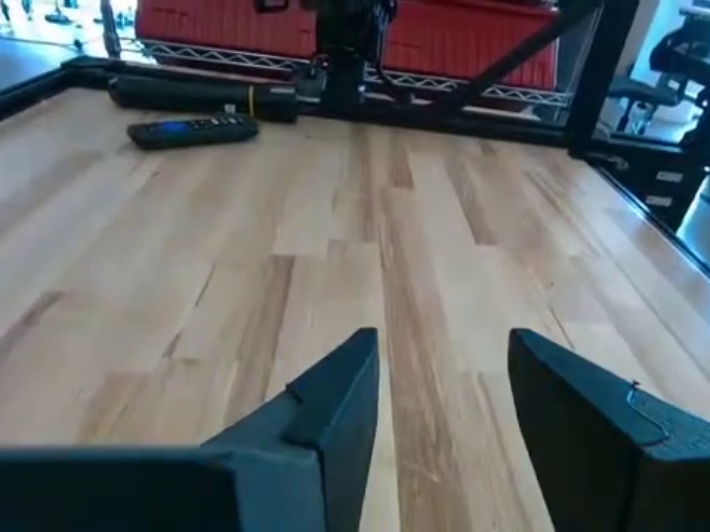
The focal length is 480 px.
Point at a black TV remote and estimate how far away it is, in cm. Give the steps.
Location: (228, 127)
Opposite edges: (131, 138), (256, 125)
Size in the image = sqrt((256 - 131)**2 + (138 - 125)**2) = 126 px
True size ~ 13.0 cm
Distance = focal length * true size / size in the image = 480 * 13.0 / 126 = 49.5 cm
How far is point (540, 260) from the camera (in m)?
0.40
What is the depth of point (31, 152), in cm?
42.0
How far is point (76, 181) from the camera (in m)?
0.39
